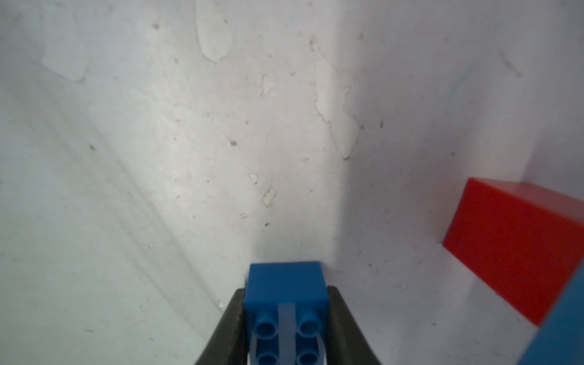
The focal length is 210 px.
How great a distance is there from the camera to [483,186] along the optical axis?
0.087 m

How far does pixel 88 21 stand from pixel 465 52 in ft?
0.404

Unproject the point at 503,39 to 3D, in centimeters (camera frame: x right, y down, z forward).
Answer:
(7.3, -4.6, 7.5)

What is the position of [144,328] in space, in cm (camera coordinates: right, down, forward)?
(-7.2, 6.7, 10.4)

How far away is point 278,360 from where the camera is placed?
0.270ft

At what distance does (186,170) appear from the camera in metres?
0.080

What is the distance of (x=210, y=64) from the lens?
6.9cm

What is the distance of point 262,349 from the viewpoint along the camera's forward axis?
80 millimetres

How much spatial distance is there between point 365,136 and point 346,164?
0.012 meters

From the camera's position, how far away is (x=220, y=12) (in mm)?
65

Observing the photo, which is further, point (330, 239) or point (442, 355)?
point (442, 355)

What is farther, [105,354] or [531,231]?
[105,354]

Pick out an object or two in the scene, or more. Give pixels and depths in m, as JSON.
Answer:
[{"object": "dark blue brick", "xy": [287, 278], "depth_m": 0.089}, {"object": "red brick", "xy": [517, 235], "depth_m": 0.075}]

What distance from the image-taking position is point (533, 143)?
9.0 centimetres

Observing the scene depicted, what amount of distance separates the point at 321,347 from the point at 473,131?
0.098 metres

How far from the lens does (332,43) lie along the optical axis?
2.79 inches

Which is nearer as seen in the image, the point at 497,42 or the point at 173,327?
the point at 497,42
